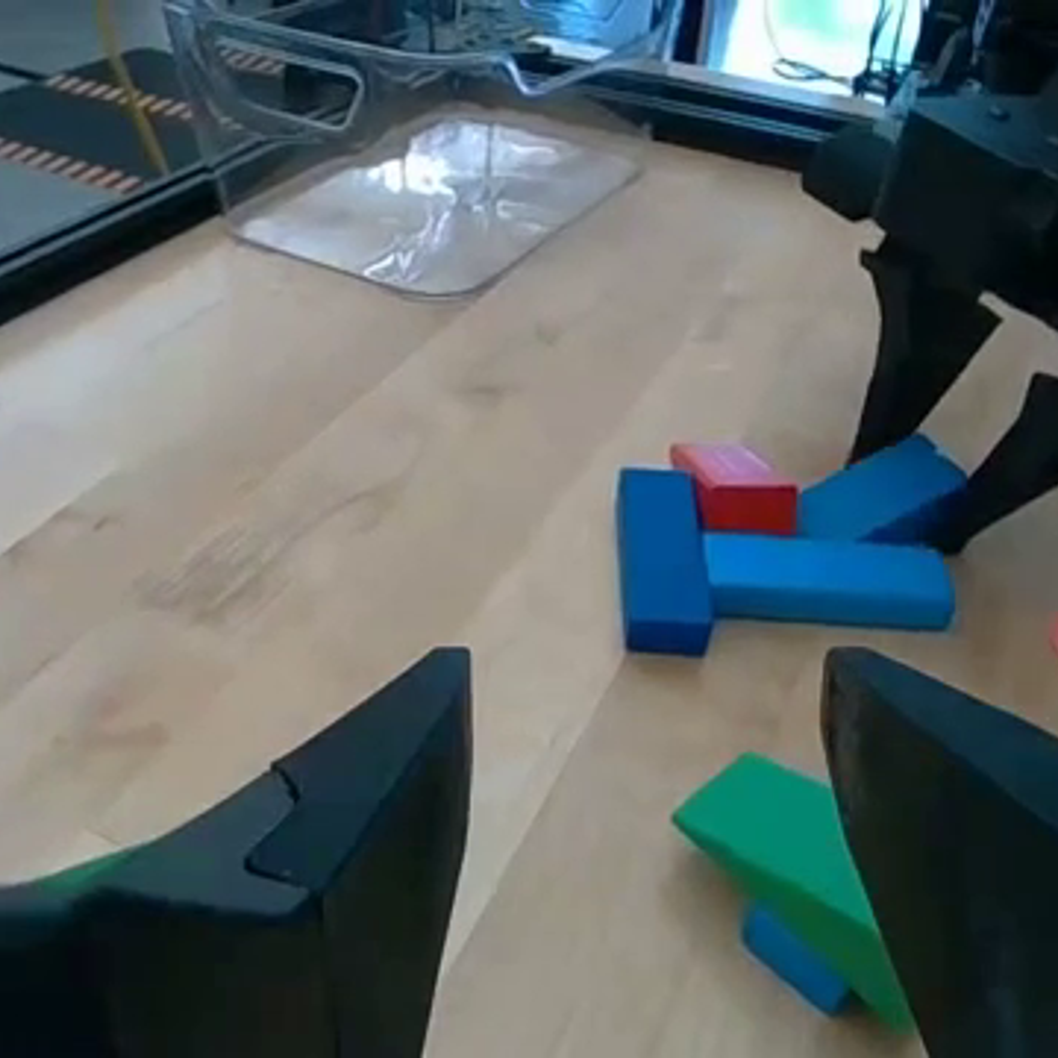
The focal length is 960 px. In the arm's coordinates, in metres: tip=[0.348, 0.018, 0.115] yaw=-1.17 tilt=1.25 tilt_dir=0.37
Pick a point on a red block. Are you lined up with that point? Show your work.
Red block: pixel (750, 498)
Going straight down, the gripper lands: below the image
Error right in the image: about 0.063 m
Error up in the image: about 0.173 m
Image right, in the arm's axes = (cos(yaw), sin(yaw)) = (cos(-1.17), sin(-1.17)) = (0.390, -0.921)
Image up, in the arm's axes = (-sin(yaw), cos(yaw)) = (0.921, 0.390)
Move = error right * image right + error up * image up = 0.063 * (0.390, -0.921) + 0.173 * (0.921, 0.390) = (0.184, 0.009) m
New position = tip + move = (0.348, 0.018) + (0.184, 0.009) = (0.532, 0.027) m
Length of the move = sqrt(0.184^2 + 0.009^2) = 0.184 m
Lined up (within 0.02 m)? 0.184 >= 0.02, so no
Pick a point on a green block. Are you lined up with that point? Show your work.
Green block: pixel (756, 818)
Going straight down, the gripper lands: below the image
Error right in the image: about 0.046 m
Error up in the image: about 0.055 m
Image right, in the arm's axes = (cos(yaw), sin(yaw)) = (cos(-1.17), sin(-1.17)) = (0.390, -0.921)
Image up, in the arm's axes = (-sin(yaw), cos(yaw)) = (0.921, 0.390)
Move = error right * image right + error up * image up = 0.046 * (0.390, -0.921) + 0.055 * (0.921, 0.390) = (0.069, -0.021) m
New position = tip + move = (0.348, 0.018) + (0.069, -0.021) = (0.417, -0.003) m
Length of the move = sqrt(0.069^2 + (-0.021)^2) = 0.072 m
Lined up (within 0.02 m)? 0.072 >= 0.02, so no
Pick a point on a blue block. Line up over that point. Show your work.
Blue block: pixel (656, 509)
Going straight down, the gripper lands: below the image
Error right in the image: about 0.034 m
Error up in the image: about 0.175 m
Image right, in the arm's axes = (cos(yaw), sin(yaw)) = (cos(-1.17), sin(-1.17)) = (0.390, -0.921)
Image up, in the arm's axes = (-sin(yaw), cos(yaw)) = (0.921, 0.390)
Move = error right * image right + error up * image up = 0.034 * (0.390, -0.921) + 0.175 * (0.921, 0.390) = (0.174, 0.037) m
New position = tip + move = (0.348, 0.018) + (0.174, 0.037) = (0.522, 0.055) m
Length of the move = sqrt(0.174^2 + 0.037^2) = 0.178 m
Already lined up (within 0.02 m)? 0.178 >= 0.02, so no
